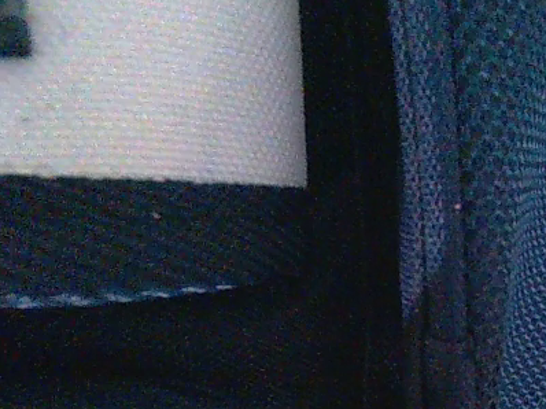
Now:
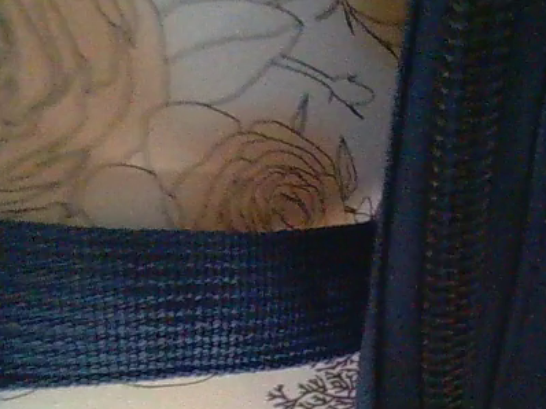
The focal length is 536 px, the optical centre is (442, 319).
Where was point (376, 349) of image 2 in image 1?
moved
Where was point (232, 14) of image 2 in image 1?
out of view
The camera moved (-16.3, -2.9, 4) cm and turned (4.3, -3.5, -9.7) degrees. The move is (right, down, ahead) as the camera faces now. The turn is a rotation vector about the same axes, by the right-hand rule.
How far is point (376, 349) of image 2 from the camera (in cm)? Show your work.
In image 1: it moved, so can't triangulate
Depth by eye ≈ 7.5 cm
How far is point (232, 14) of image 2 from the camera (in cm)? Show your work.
In image 1: out of view, so can't triangulate
Depth by eye ≈ 7.2 cm
